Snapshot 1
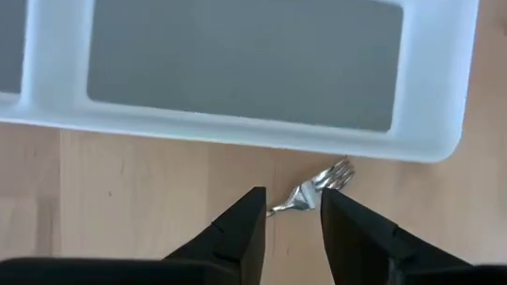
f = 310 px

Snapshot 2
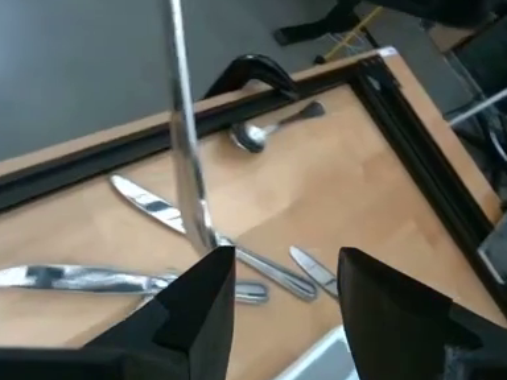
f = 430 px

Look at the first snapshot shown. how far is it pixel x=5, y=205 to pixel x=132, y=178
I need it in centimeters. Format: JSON {"value_cm": 7.8}
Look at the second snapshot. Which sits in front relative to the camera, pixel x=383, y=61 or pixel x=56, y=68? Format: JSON {"value": "pixel x=383, y=61"}
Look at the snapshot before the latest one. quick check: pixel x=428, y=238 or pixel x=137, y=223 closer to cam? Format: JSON {"value": "pixel x=137, y=223"}
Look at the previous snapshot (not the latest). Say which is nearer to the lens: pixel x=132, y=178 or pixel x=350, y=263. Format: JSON {"value": "pixel x=350, y=263"}
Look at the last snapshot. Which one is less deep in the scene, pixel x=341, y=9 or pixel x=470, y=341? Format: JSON {"value": "pixel x=470, y=341"}
